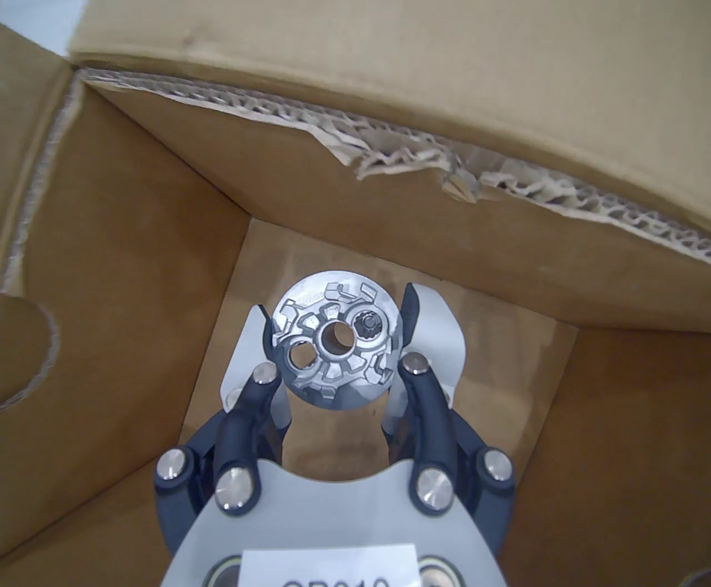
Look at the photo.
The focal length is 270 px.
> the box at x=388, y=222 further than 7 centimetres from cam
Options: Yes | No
Yes
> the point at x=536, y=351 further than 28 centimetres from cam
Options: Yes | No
No
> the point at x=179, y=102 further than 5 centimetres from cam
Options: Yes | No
Yes
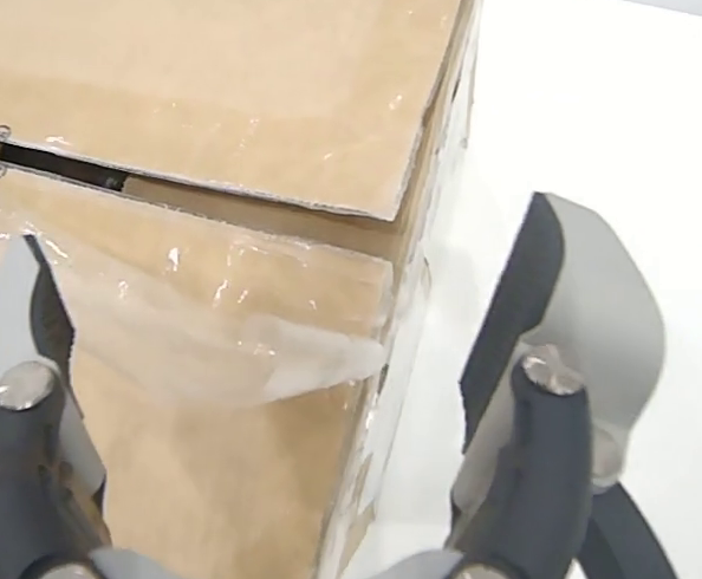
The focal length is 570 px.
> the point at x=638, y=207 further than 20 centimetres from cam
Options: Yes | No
Yes
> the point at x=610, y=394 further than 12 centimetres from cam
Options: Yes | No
No
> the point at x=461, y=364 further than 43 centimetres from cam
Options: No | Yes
No
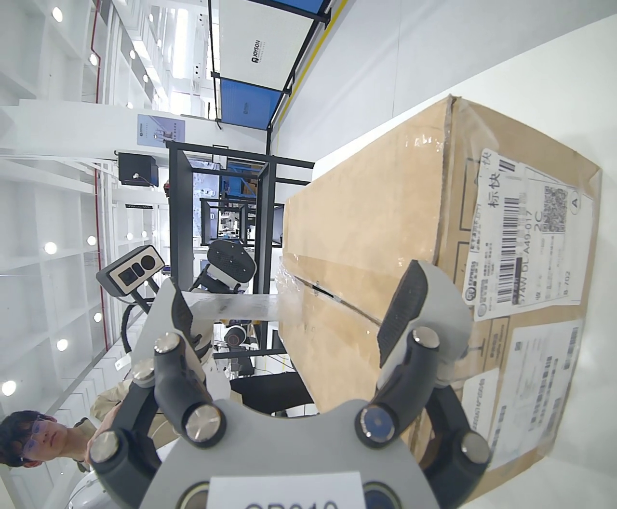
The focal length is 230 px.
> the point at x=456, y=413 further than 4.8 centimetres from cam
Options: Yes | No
Yes
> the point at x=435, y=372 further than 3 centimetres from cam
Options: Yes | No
Yes
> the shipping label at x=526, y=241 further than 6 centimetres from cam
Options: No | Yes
Yes
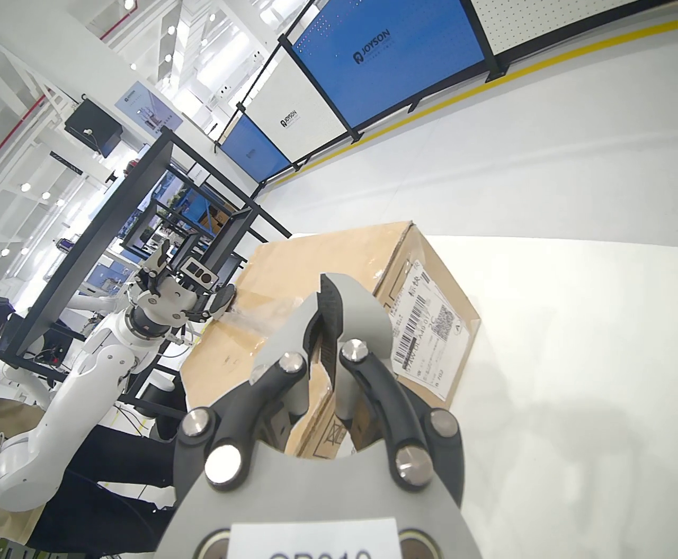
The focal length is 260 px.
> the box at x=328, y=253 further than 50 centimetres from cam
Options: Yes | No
No
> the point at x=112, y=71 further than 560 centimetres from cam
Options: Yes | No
No
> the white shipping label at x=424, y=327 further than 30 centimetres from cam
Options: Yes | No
No
